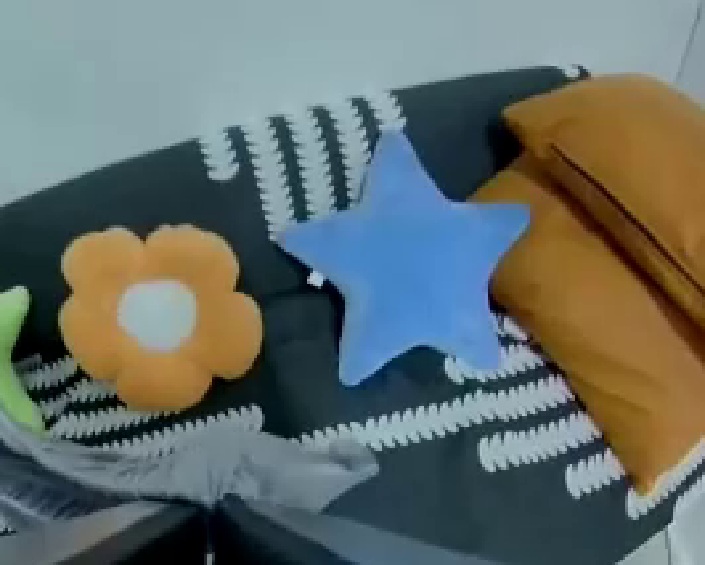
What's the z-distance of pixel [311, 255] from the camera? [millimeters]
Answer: That's 606mm.
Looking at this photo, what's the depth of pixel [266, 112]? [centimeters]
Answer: The camera is 60.0cm from pixel [266, 112].
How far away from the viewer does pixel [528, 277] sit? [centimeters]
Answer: Close to 63.7cm.
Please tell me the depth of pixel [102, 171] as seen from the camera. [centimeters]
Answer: Close to 53.3cm.
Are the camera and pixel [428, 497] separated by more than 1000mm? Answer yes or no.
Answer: No.
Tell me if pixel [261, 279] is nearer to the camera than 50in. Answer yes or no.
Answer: Yes.
